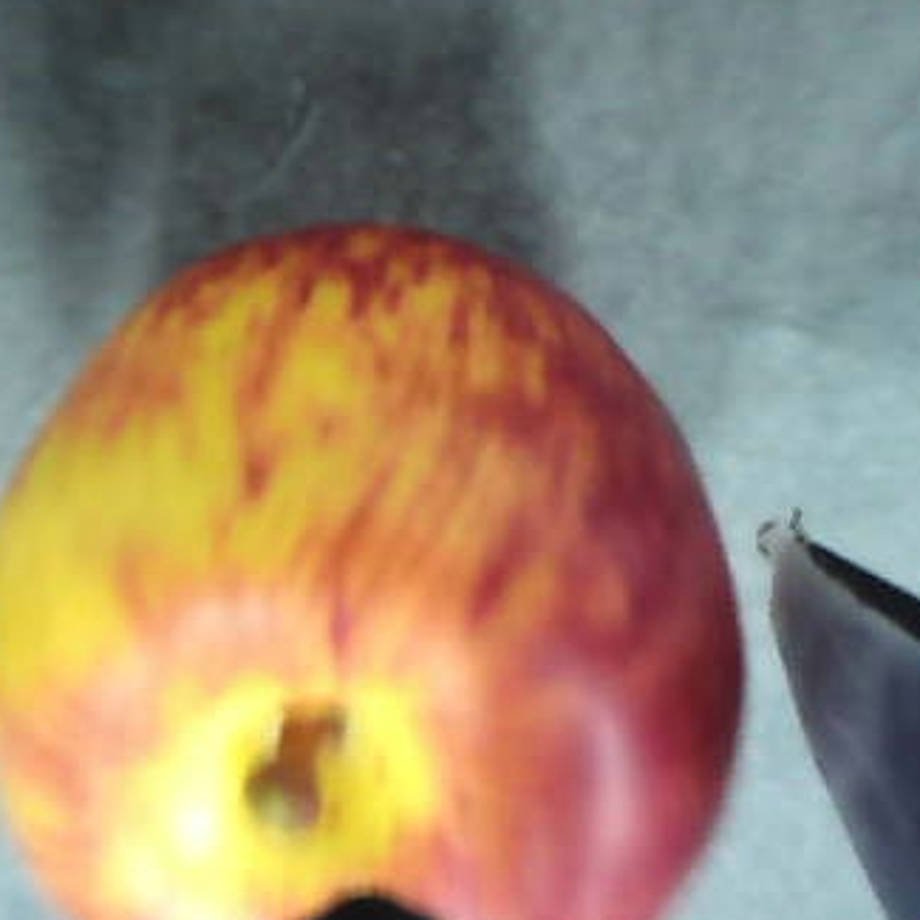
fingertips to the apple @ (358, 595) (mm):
41
